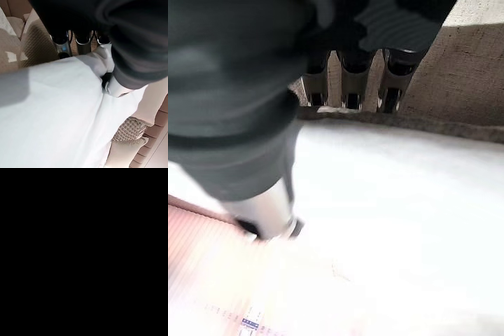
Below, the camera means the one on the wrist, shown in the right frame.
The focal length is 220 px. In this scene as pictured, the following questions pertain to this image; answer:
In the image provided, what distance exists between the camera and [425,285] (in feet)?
0.45

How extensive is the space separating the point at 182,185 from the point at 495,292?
19.3 centimetres

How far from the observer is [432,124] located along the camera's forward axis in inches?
3.07

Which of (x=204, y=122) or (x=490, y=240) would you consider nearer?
(x=204, y=122)

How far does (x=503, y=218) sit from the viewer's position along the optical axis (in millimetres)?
80

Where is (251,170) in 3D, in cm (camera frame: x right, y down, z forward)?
(-2.9, 0.1, 7.3)

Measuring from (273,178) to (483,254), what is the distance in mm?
92

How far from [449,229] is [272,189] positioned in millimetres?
73

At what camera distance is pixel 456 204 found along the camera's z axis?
8.2 cm

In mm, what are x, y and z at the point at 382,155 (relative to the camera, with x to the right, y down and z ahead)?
(16, -4, 79)

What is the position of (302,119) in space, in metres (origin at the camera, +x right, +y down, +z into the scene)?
(-0.013, -0.018, 0.082)

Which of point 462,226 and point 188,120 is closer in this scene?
point 188,120

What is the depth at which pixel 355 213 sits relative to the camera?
0.346ft

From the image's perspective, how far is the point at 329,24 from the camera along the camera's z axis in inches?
2.55

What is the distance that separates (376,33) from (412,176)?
0.05 m

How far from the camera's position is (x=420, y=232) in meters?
0.10

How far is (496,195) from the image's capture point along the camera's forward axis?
0.08m

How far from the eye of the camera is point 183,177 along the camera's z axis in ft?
0.44

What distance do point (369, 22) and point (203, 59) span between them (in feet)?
0.16

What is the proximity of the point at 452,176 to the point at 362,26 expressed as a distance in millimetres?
55

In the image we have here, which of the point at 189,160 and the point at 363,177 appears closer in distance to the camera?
the point at 189,160
